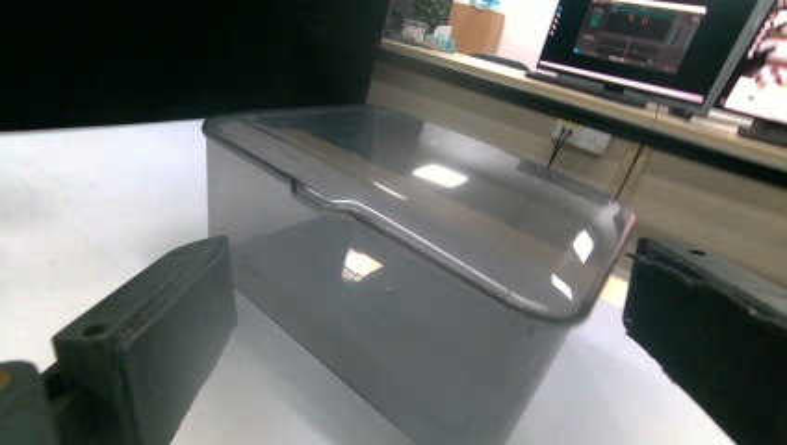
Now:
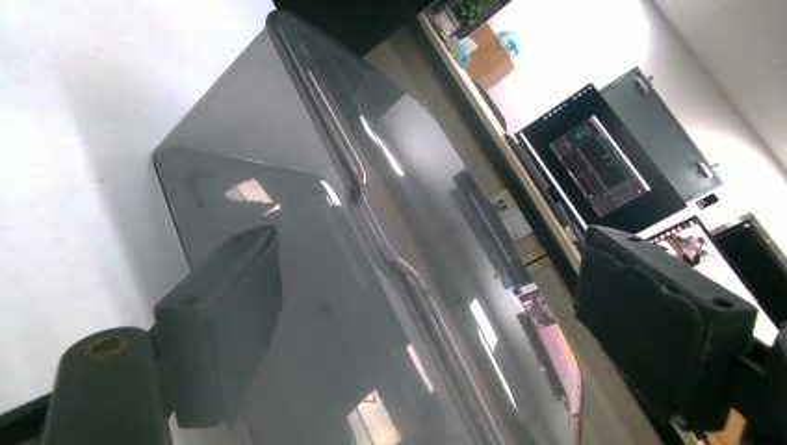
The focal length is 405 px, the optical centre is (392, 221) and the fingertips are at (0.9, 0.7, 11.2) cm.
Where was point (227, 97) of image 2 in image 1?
[226, 194]
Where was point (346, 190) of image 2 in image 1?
[289, 188]
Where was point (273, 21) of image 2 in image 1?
[207, 129]
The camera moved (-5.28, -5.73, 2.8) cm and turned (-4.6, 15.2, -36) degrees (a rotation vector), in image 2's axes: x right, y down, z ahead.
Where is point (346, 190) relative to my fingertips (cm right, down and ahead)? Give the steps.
Same point in image 1: (289, 188)
Lens distortion: small
With the camera's turn undone = (289, 188) rotated by (4.6, -15.2, 36) degrees = (225, 56)
Shift in y = 56 − 190 = -134 px
Pixels from centre = 56 − 221 = -165 px
Depth = (focal length × move down − pixels from centre × move ahead) / shift = (405 × (-5.73) − (-165) × 2.8) / (-134) = (-2320.65 − (-462)) / (-134) = -1858.65 / (-134) = 13.9 cm
Right of the camera = (x − centre x) × depth / focal length = (346 − 392) × 13.9 / 405 = -1.6 cm
Down from the camera = (y − centre y) × depth / focal length = (190 − 221) × 13.9 / 405 = -1.1 cm
Offset = (right, down, depth) − fingertips = (-1.6, -1.1, 13.9) − (0.9, 0.7, 11.2) = (-2.5, -1.8, 2.7) cm
Is that point where the fingertips would close? no
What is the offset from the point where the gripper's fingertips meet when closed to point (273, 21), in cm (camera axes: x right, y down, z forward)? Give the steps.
Same point in image 1: (207, 129)
Lens distortion: small
With the camera's turn undone = (207, 129) rotated by (4.6, -15.2, 36) degrees = (180, -67)
Shift in x = 180 − 273 = -93 px
Pixels from centre = 180 − 392 = -212 px
Depth = (focal length × move right − pixels from centre × move ahead) / shift = (405 × (-5.28) − (-212) × 2.8) / (-93) = (-2138.4 − (-593.6)) / (-93) = -1544.8 / (-93) = 16.6 cm
Right of the camera ≈ -4.9 cm
Down from the camera ≈ -8.3 cm
Offset = (right, down, depth) − fingertips = (-4.9, -8.3, 16.6) − (0.9, 0.7, 11.2) = (-5.8, -9.0, 5.4) cm
Is that point where the fingertips would close? no
